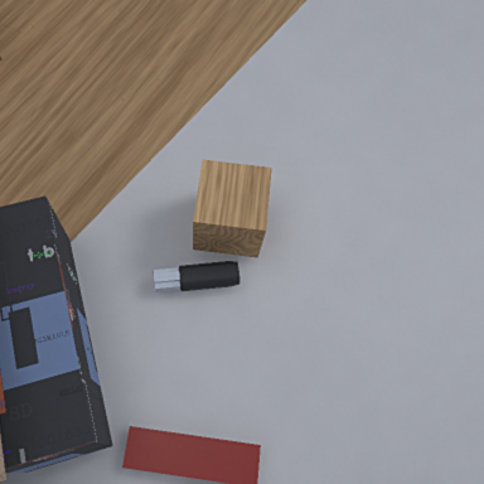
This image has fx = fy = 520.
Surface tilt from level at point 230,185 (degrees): 0
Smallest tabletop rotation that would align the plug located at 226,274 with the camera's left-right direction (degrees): 8
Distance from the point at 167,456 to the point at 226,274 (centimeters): 10
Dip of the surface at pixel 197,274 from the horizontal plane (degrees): 1
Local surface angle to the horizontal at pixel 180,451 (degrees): 0
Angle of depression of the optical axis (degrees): 66
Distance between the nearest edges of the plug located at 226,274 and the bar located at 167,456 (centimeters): 8
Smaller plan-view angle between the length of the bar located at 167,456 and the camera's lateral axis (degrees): 6
